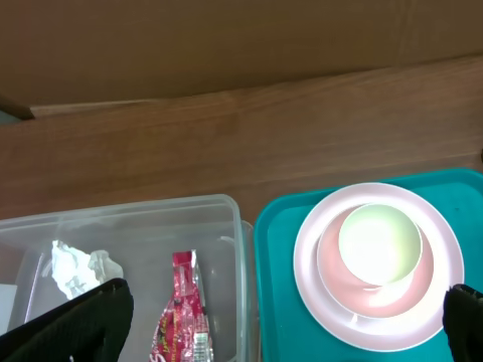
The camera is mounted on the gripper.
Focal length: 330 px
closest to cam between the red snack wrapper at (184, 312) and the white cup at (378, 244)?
The white cup.
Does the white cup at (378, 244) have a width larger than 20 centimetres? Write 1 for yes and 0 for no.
0
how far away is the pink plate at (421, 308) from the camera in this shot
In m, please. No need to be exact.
Around 0.34 metres.
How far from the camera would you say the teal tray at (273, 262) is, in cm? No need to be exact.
Around 40 centimetres.
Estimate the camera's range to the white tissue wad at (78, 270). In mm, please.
Around 362 millimetres.
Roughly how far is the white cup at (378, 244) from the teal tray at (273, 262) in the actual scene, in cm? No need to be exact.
Around 15 centimetres.
